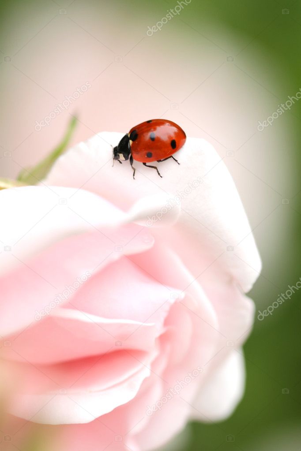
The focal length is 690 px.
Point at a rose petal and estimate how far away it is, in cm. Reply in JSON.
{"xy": [198, 206], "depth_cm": 6.8}
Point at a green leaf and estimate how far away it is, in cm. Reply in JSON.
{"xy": [48, 160], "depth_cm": 6.9}
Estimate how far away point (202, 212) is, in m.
0.068
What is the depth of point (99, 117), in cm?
8.6
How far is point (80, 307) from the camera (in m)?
0.065
